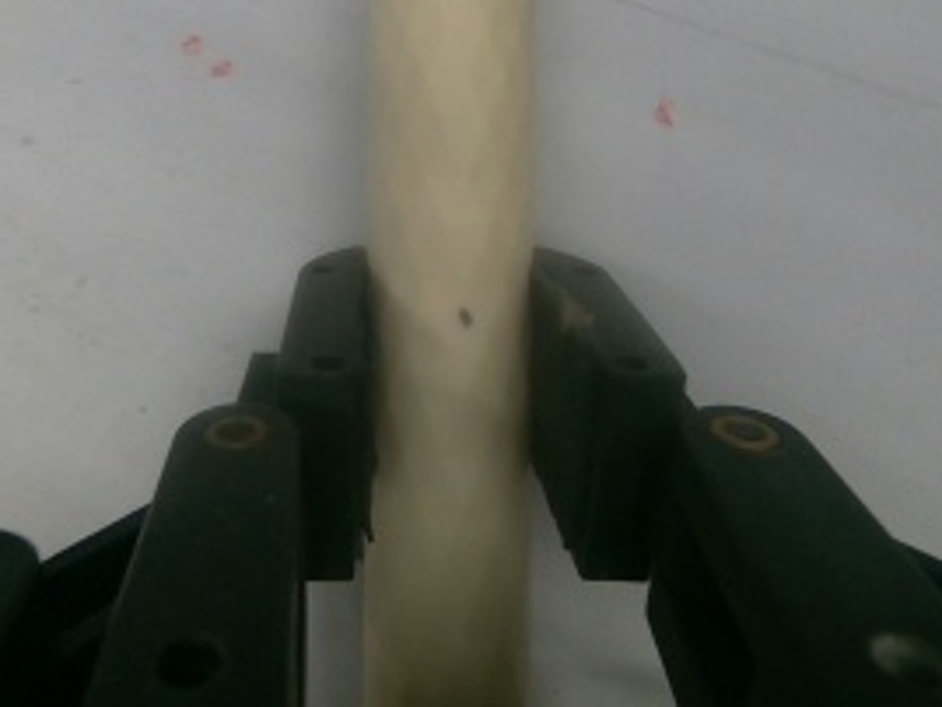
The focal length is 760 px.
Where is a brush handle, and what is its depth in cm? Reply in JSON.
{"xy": [449, 159], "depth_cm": 8.8}
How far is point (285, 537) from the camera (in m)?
0.06
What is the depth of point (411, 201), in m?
0.09
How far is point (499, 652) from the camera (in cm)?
8.5
